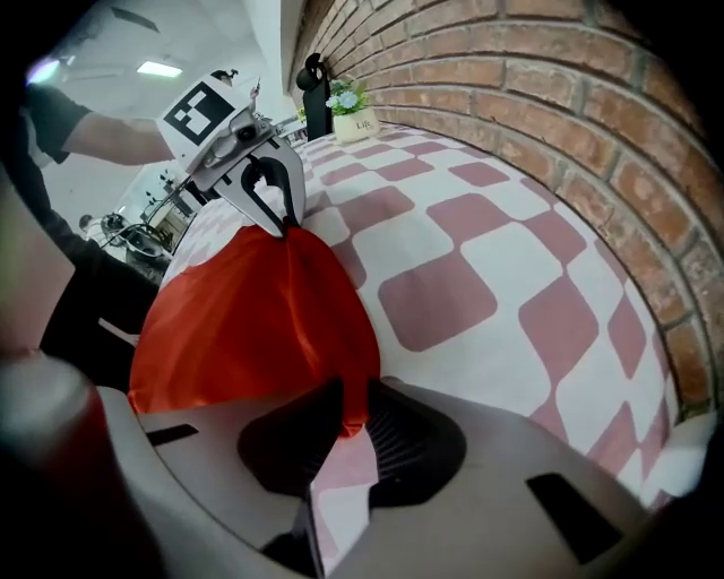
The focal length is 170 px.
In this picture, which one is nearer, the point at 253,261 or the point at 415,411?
the point at 415,411

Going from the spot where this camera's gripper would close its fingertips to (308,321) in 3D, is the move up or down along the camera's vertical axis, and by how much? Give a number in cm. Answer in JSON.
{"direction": "up", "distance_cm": 3.4}

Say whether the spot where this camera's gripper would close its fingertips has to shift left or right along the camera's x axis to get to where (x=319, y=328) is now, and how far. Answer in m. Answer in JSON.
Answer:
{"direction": "left", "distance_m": 0.020}

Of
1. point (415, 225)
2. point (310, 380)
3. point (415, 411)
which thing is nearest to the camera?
point (415, 411)

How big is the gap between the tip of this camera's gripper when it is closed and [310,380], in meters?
0.031

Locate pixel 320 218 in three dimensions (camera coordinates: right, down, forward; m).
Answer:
(-0.046, -0.099, 0.205)

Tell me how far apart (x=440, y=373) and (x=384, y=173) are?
10.81 inches

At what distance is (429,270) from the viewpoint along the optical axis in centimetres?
13.2

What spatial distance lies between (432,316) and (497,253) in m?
0.087

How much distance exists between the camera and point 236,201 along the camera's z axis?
0.479 ft

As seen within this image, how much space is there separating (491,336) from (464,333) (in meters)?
0.020

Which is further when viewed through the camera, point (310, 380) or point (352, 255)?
point (352, 255)

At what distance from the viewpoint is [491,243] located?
0.129 meters

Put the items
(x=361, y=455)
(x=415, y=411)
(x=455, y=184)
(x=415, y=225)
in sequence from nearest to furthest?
1. (x=415, y=411)
2. (x=361, y=455)
3. (x=415, y=225)
4. (x=455, y=184)

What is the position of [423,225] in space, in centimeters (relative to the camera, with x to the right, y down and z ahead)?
(6.7, -7.1, 15.8)

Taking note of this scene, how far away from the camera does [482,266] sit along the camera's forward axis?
0.122 m

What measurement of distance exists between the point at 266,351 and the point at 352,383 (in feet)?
0.248

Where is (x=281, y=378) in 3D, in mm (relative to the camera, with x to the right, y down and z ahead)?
(-59, 64, 120)

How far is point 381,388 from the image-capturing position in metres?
0.088

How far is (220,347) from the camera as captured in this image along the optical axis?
13.0cm

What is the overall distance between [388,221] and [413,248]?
48 millimetres

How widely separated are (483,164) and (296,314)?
1.128 ft

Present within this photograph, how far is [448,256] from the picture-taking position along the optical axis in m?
0.134

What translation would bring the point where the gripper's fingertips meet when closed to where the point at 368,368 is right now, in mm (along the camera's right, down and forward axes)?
(15, -3, 6)

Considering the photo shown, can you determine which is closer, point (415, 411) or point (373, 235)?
point (415, 411)

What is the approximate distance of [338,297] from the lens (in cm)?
13.5

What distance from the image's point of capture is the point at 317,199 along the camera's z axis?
234mm
